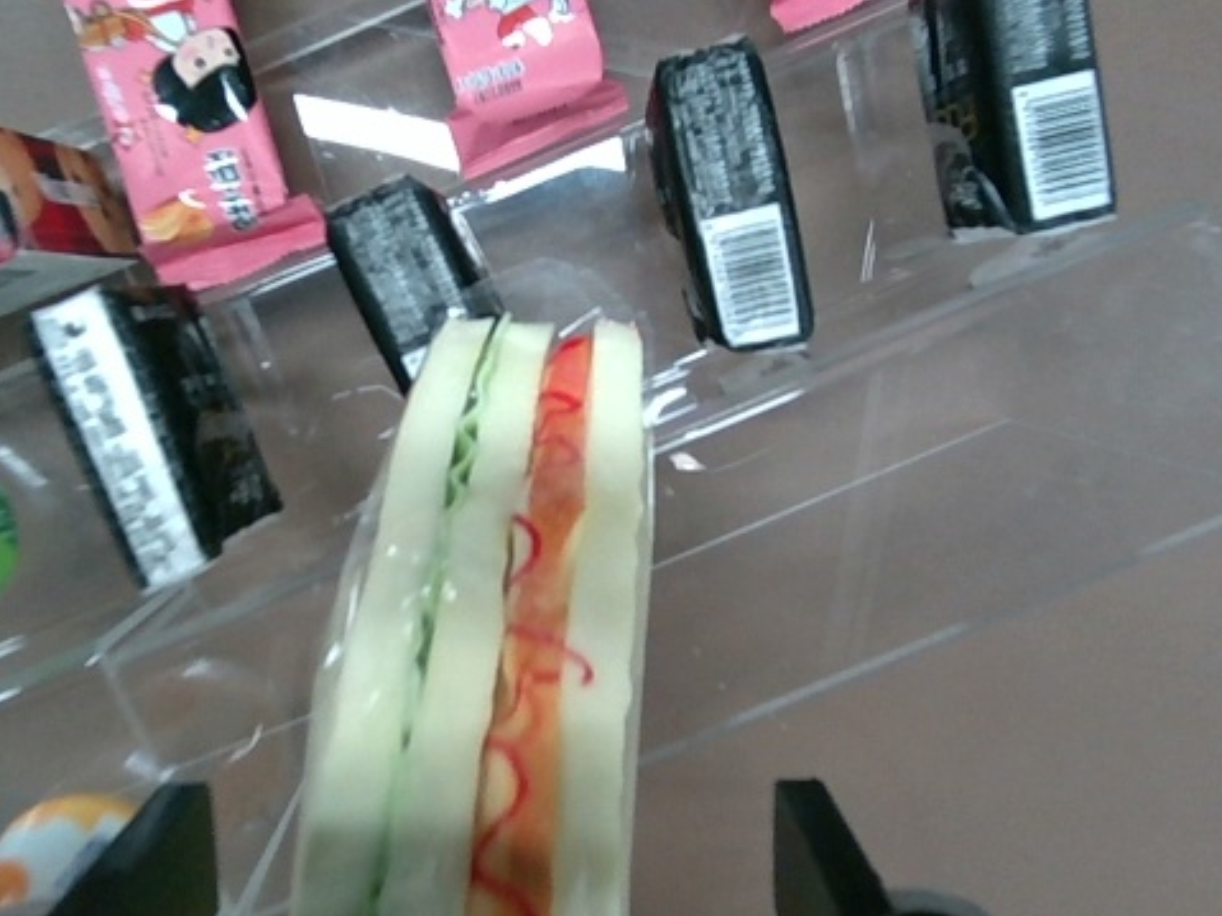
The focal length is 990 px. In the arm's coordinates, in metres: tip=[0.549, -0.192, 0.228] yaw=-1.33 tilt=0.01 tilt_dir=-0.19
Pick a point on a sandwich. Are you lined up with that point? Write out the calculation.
Sandwich: pixel (493, 710)
Spot straight below the gripper: (504, 783)
Gap right in the picture ≈ -0.002 m
Gap up in the picture ≈ 0.009 m
Picture right, in the arm's axes = (cos(yaw), sin(yaw)) = (cos(-1.33), sin(-1.33)) = (0.238, -0.971)
Picture up, in the arm's axes = (-sin(yaw), cos(yaw)) = (0.971, 0.238)
Move = gap right × picture right + gap up × picture up = -0.002 × (0.238, -0.971) + 0.009 × (0.971, 0.238) = (0.008, 0.004) m
Target = tip + move = (0.549, -0.192) + (0.008, 0.004) = (0.557, -0.188) m
Distance to move = √(0.008² + 0.004²) = 0.009 m
Lined up (within 0.02 m)? 0.009 < 0.02, so yes
